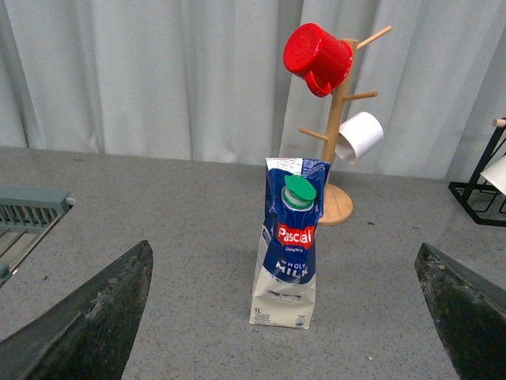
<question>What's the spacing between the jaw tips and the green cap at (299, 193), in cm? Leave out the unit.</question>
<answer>19.1</answer>
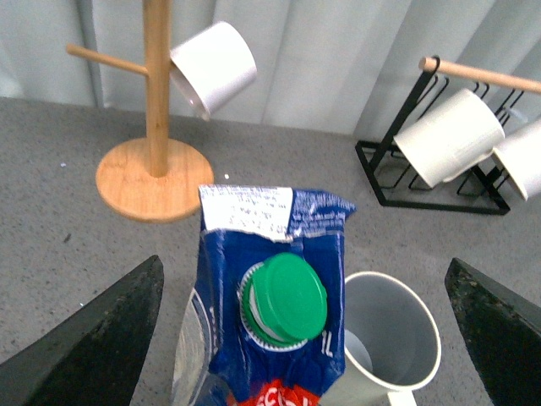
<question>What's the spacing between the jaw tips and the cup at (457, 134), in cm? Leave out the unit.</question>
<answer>37.3</answer>
